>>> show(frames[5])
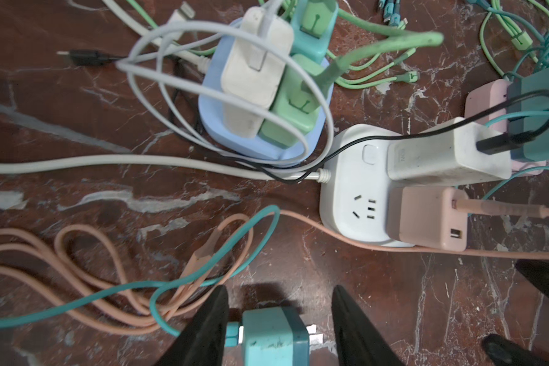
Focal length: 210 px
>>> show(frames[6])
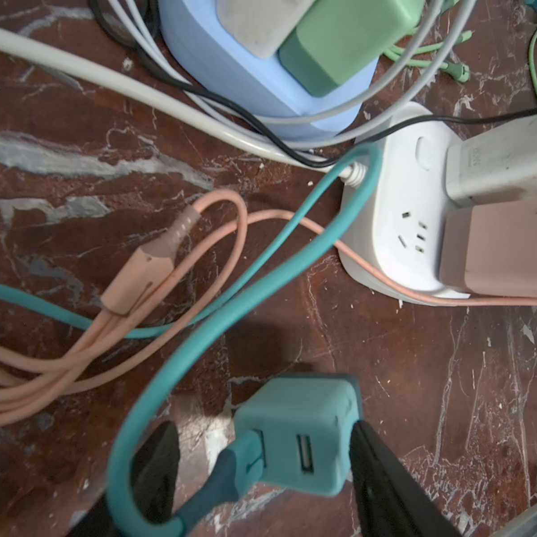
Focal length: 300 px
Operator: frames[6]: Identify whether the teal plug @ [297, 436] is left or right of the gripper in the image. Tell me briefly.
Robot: Easy: right.
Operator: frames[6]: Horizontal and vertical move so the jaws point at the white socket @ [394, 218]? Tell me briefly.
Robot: Slide 6.9 cm to the right and 3.9 cm up.
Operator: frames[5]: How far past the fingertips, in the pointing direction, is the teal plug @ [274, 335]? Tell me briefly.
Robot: About 2.1 cm along the axis.
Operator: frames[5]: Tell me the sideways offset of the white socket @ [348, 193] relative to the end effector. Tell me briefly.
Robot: Best guess: 5.8 cm to the right.
